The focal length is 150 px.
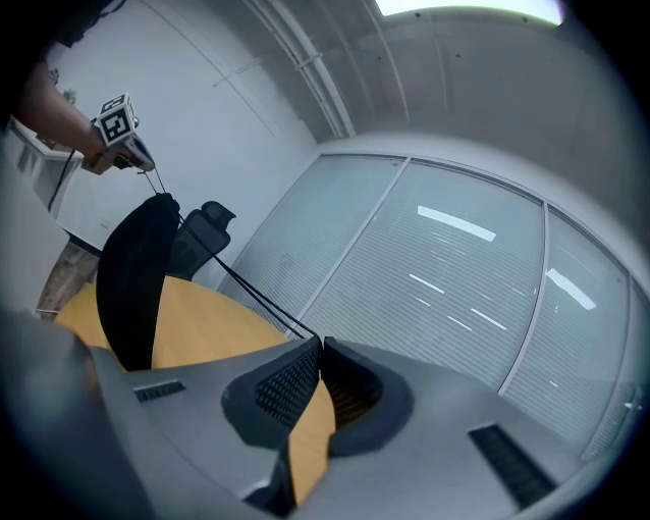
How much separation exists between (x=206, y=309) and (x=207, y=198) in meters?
1.164

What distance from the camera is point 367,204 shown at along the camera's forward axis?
104.8cm

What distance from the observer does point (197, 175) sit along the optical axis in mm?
1057

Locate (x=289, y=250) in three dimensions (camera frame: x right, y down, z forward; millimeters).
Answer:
(-280, -77, 1206)

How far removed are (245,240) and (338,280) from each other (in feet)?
3.957

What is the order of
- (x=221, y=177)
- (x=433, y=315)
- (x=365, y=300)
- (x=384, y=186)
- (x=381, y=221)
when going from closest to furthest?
(x=433, y=315) → (x=365, y=300) → (x=381, y=221) → (x=384, y=186) → (x=221, y=177)

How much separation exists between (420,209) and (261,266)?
50.65 inches

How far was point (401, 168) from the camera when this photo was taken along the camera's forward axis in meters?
1.033

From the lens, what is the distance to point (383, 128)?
4.517 feet

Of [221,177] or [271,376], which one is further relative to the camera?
[221,177]

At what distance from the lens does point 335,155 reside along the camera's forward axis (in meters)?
1.529

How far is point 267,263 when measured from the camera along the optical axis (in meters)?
1.269

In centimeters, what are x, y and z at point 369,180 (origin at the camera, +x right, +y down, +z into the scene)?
(35.6, -63.7, 114.0)

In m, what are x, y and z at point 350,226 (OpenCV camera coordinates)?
(0.177, -0.226, 1.029)

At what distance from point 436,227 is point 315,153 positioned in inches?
66.04

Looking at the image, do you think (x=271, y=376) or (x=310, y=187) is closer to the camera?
(x=271, y=376)

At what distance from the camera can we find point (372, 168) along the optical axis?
1186mm

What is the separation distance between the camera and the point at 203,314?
1.727ft

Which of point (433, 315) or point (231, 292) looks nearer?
point (433, 315)

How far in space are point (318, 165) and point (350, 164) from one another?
1.403 ft

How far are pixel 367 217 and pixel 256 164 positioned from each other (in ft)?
4.175

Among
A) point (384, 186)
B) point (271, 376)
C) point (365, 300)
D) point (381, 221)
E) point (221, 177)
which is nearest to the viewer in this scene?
point (271, 376)

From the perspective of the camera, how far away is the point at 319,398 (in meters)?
0.519
